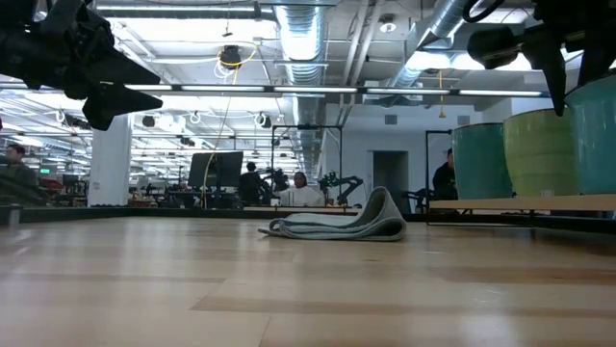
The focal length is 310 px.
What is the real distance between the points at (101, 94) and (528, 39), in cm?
51.4
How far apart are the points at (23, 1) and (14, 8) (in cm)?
1.3
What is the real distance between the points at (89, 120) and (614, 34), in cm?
59.5
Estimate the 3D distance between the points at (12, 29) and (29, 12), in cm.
3.1
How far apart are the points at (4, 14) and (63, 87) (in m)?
0.096
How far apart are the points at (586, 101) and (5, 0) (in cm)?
61.7
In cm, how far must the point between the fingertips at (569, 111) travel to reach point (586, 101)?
1.5
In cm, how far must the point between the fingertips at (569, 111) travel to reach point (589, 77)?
3.3
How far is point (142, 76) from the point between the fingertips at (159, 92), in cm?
3.5
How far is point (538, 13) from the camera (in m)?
0.313
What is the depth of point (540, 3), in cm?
30.0
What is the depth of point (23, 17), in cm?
37.9
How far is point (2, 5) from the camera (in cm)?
35.4
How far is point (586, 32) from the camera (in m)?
0.304
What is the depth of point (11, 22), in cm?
37.3
